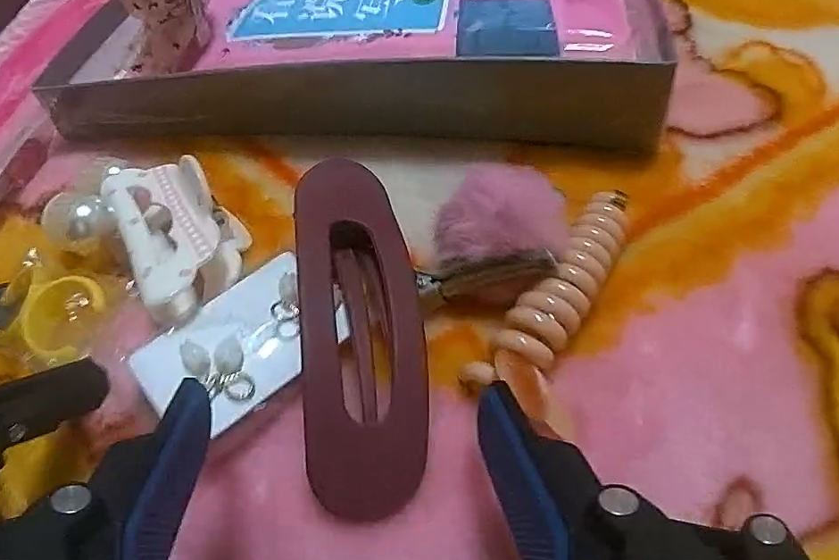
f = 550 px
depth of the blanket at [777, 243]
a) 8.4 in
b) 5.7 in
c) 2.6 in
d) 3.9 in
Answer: b
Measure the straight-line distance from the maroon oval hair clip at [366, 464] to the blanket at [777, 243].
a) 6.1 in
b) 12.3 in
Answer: a
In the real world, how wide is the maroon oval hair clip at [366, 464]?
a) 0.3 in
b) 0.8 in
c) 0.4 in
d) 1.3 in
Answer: d
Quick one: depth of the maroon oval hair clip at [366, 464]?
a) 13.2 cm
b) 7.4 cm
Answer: a
